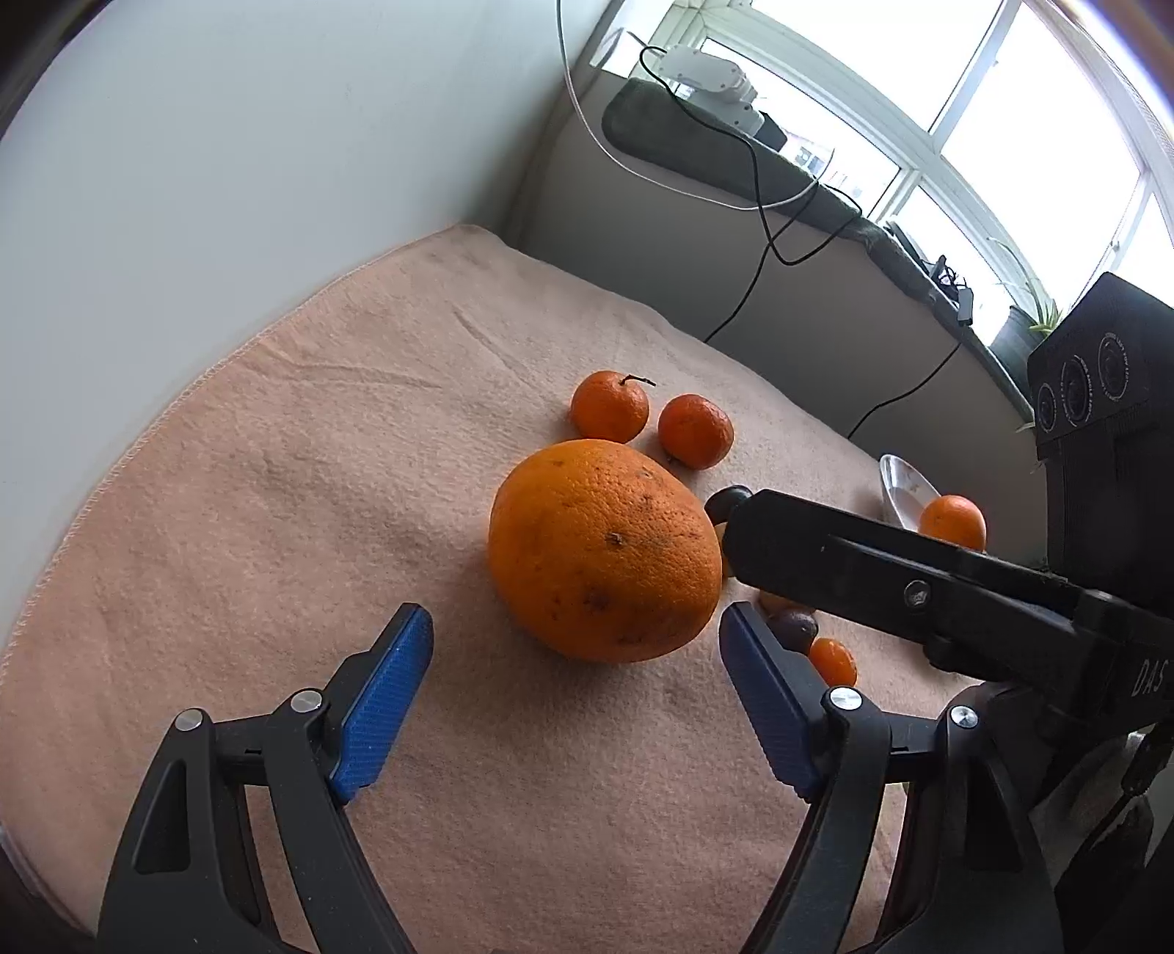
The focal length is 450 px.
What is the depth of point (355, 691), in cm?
7.3
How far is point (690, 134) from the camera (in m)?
0.338
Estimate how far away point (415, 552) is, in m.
0.139
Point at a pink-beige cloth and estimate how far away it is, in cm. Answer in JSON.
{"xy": [552, 803], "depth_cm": 10.4}
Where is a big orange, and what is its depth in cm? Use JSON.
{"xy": [605, 555], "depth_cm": 10.8}
